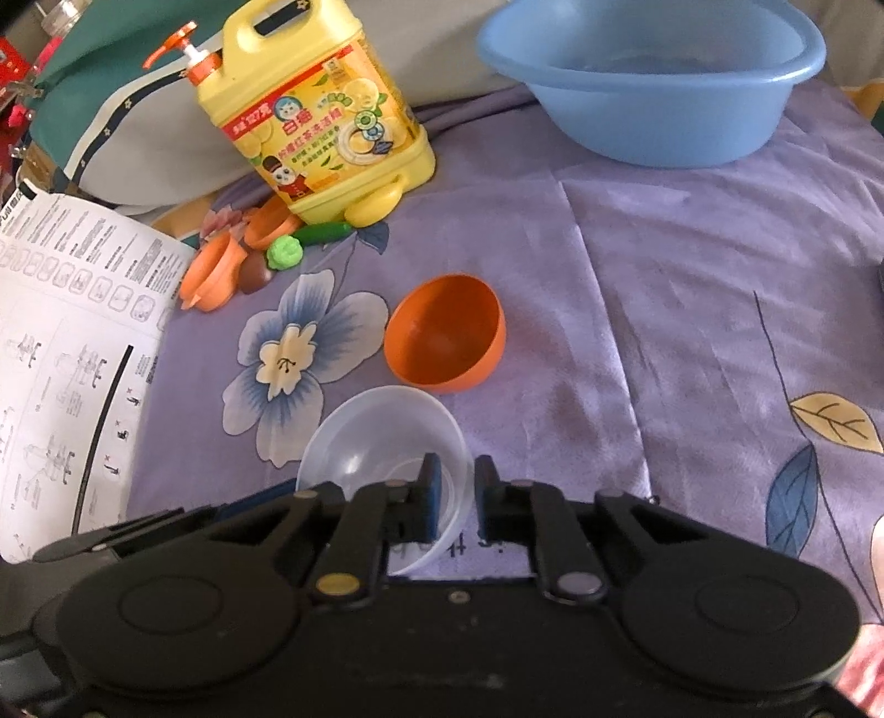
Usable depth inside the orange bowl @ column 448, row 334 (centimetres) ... 2.6
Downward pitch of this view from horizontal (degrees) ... 51
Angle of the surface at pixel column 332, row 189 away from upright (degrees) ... 2
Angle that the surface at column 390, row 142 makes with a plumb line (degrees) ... 2
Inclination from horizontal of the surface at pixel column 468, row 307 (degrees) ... 51
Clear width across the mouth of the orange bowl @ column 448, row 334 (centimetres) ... 6.0
